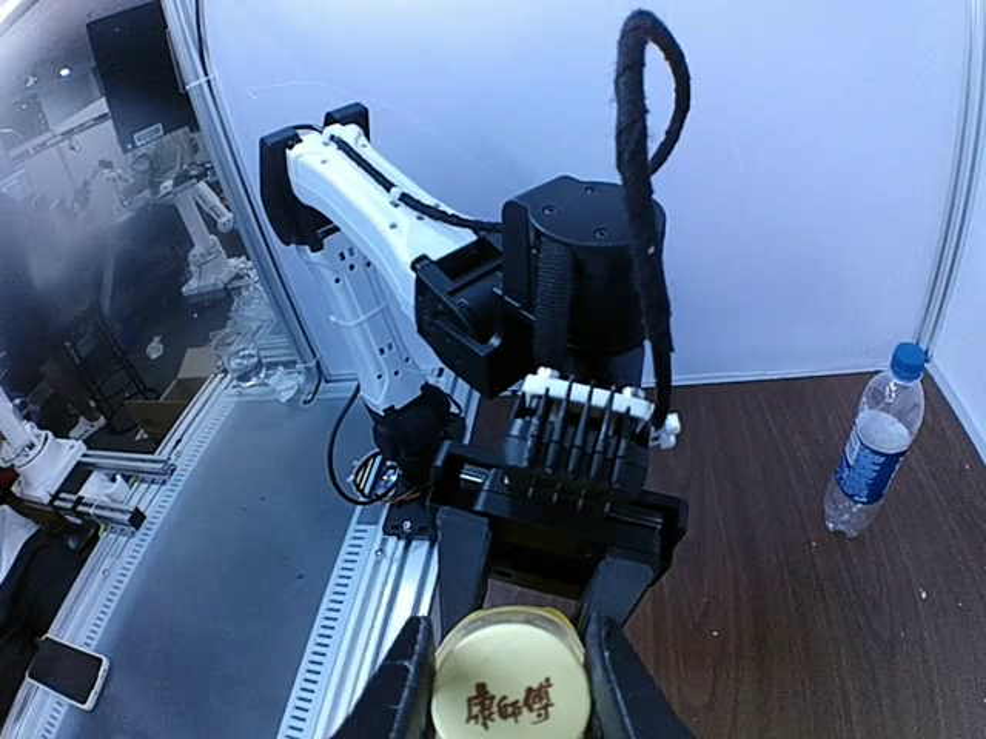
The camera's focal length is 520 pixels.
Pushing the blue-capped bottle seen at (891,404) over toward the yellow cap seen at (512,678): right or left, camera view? Left
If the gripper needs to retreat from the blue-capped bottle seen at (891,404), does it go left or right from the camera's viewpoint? Left
